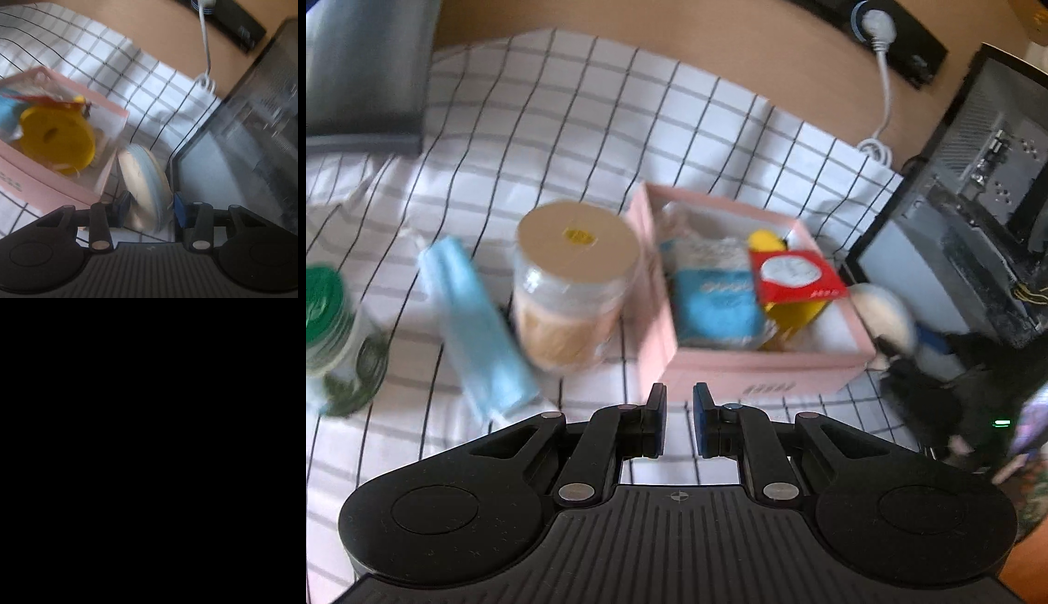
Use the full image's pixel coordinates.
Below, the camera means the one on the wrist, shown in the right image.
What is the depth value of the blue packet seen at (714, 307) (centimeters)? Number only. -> 23.4
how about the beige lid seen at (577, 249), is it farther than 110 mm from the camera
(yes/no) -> Yes.
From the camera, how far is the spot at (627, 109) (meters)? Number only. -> 0.324
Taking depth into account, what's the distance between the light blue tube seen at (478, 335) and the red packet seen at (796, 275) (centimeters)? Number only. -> 23.5
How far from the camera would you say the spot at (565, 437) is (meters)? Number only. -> 0.084
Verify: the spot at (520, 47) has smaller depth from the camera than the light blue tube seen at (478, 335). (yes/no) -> No.
